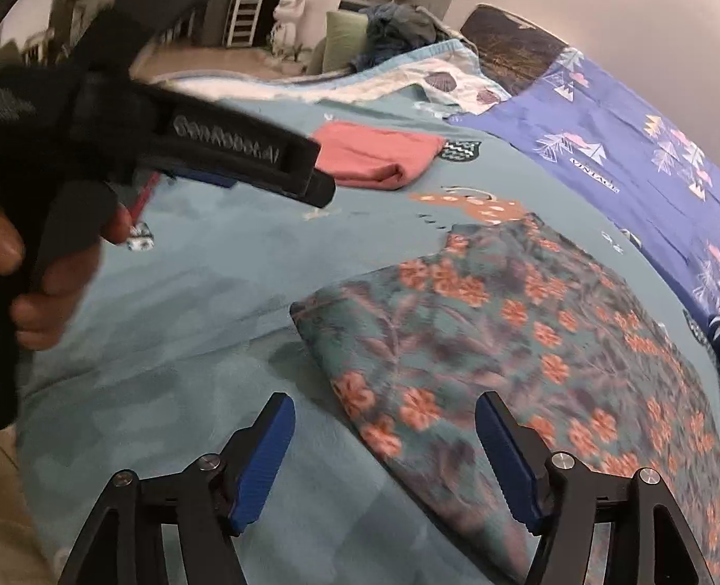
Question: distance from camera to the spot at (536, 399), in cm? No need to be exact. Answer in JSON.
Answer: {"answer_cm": 13}

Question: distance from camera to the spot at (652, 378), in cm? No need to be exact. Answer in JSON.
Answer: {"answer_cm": 17}

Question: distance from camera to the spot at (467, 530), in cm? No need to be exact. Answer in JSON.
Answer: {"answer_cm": 9}

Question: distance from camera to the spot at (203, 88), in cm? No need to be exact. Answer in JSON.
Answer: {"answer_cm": 52}

